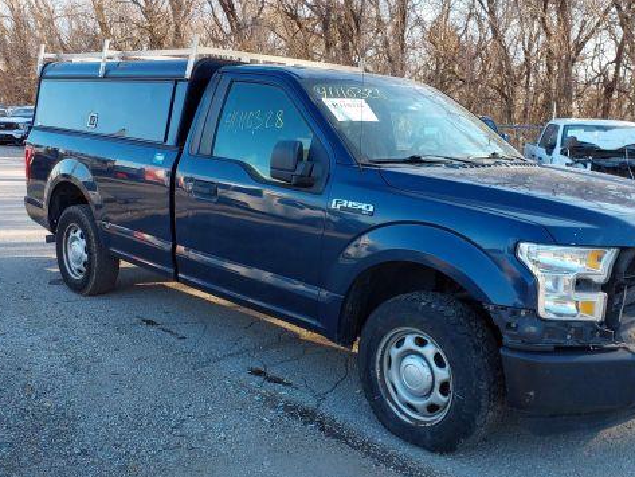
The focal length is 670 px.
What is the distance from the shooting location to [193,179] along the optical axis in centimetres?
473

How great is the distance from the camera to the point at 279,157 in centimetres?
382

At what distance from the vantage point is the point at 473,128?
4848 mm

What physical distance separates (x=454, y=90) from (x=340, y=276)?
71.0ft

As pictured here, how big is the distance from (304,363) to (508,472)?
175 cm

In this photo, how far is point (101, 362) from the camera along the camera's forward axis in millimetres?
4635

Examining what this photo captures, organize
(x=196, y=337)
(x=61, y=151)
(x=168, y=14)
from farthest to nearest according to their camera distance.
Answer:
(x=168, y=14) → (x=61, y=151) → (x=196, y=337)

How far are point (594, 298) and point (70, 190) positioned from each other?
16.4 feet

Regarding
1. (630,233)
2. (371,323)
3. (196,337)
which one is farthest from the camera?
(196,337)

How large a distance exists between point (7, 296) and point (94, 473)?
354cm

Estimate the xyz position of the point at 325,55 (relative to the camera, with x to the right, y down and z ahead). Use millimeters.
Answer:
(303, -6749, 25070)

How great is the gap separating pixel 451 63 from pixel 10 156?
52.4 ft

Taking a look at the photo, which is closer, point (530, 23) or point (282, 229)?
point (282, 229)

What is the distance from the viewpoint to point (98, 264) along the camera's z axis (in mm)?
6019

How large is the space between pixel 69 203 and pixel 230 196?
2823mm

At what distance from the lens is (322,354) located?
4.88 meters

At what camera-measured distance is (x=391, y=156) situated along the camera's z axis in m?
4.03

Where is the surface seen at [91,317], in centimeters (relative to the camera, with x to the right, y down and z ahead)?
(-188, 66, 564)

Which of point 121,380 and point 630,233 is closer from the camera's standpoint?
point 630,233

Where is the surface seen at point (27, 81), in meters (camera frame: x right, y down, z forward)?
(-20.29, -10.99, 47.71)

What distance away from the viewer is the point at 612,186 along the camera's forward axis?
3.87 m

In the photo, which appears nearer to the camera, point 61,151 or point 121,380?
point 121,380

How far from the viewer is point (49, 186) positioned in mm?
6450
